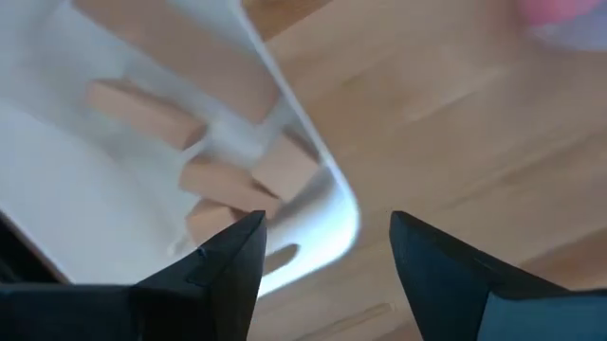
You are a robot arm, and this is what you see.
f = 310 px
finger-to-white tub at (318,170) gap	4 in.
